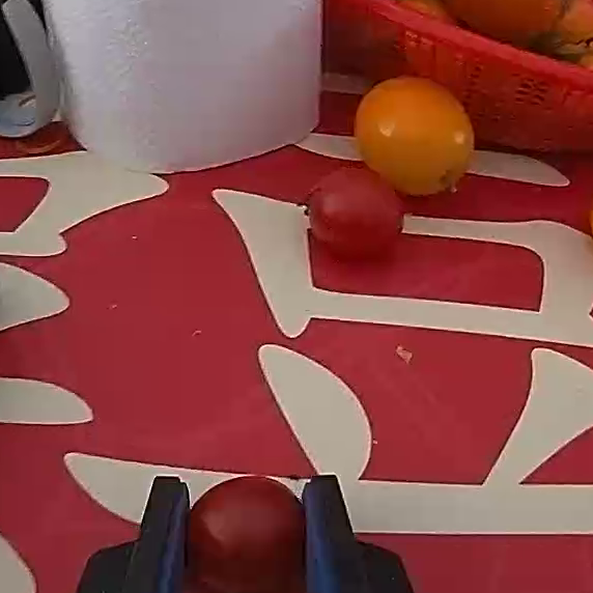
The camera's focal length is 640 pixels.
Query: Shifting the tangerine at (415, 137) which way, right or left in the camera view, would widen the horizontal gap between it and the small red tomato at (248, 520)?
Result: right
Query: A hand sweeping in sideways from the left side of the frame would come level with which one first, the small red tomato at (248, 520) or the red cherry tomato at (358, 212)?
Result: the small red tomato
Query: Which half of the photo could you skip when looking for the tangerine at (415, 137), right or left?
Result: left
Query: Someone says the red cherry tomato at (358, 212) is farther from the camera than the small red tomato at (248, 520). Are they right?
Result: yes
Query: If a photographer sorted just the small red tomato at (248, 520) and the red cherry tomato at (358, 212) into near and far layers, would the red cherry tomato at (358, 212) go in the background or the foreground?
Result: the background
